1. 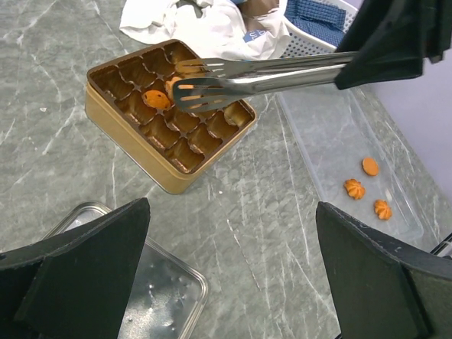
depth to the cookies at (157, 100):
41.3 centimetres
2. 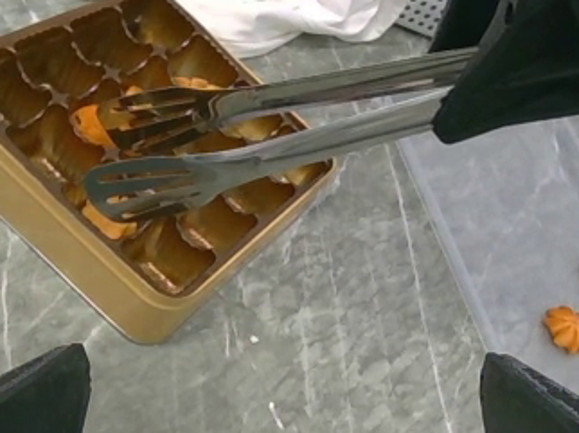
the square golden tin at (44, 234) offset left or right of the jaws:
14.5 centimetres left
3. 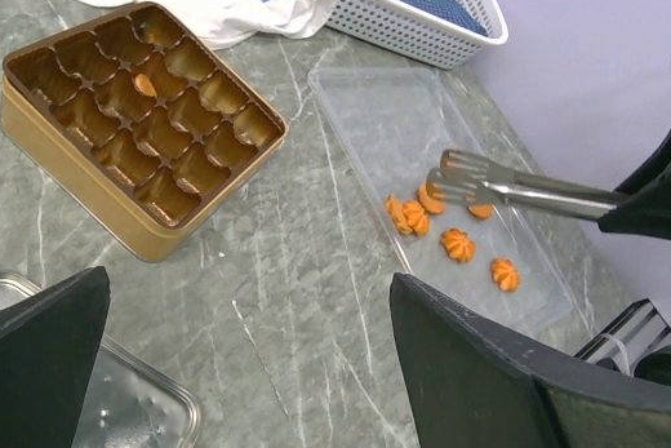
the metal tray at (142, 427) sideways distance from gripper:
8.2 centimetres left
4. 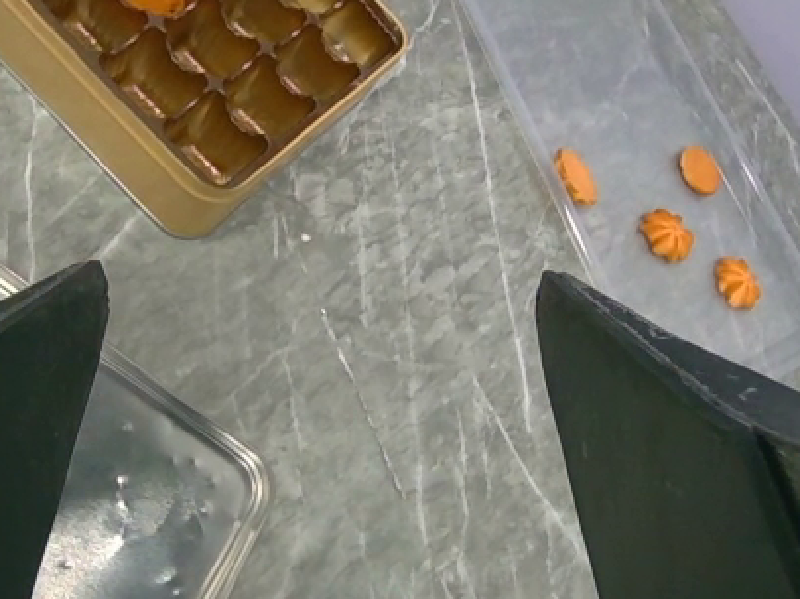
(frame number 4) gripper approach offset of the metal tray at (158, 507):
2.8 centimetres
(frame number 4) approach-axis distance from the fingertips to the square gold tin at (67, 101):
19.2 centimetres
